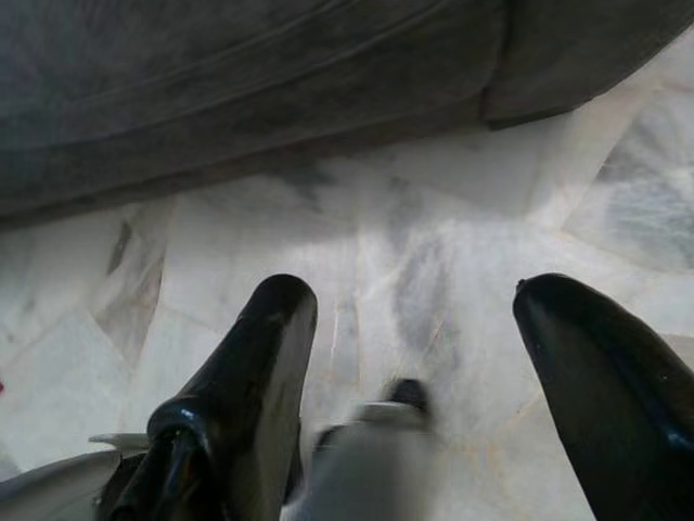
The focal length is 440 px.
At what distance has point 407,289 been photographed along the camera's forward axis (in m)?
0.655

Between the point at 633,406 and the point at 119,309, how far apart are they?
86.9cm

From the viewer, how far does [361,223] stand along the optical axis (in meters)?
0.691

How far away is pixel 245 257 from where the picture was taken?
0.750m

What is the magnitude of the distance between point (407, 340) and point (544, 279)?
561mm

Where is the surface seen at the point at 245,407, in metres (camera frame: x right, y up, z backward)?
(-0.014, -0.021, -0.061)

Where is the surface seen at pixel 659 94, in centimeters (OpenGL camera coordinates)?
(44.0, 22.5, -61.1)

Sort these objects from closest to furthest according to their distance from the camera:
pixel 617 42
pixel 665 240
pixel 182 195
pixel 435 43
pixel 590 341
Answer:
pixel 590 341 → pixel 435 43 → pixel 617 42 → pixel 665 240 → pixel 182 195

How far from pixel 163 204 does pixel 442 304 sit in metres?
0.534

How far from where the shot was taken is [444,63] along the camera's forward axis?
0.351 metres

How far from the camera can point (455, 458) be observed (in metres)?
0.603

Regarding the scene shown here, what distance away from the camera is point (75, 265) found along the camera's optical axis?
833 millimetres

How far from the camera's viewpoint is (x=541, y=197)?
0.631 m

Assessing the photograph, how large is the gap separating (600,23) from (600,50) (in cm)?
5.9

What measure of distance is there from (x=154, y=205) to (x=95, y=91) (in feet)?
1.592

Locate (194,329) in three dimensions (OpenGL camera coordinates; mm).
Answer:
(-261, -127, -757)

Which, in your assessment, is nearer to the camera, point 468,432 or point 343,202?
point 468,432

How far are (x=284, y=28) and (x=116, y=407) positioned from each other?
736 mm

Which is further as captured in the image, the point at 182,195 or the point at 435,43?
the point at 182,195

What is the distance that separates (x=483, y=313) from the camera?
62.5cm

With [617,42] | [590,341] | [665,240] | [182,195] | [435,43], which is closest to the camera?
[590,341]

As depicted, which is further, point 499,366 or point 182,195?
point 182,195

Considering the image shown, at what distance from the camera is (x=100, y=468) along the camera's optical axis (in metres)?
0.355
